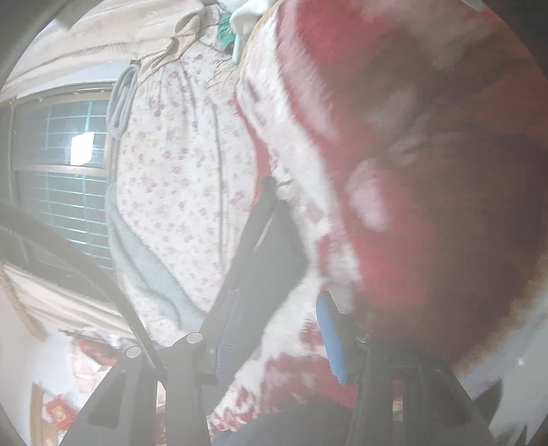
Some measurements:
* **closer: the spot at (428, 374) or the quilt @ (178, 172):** spot at (428, 374)
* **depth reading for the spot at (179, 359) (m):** 0.062
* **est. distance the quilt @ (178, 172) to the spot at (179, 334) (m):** 0.823
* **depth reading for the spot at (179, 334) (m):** 0.964
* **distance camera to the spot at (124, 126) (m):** 0.512
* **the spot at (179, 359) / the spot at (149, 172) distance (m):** 0.712
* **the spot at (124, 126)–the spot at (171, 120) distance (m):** 0.209
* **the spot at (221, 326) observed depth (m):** 0.084
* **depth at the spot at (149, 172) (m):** 0.590
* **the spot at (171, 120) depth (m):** 0.512
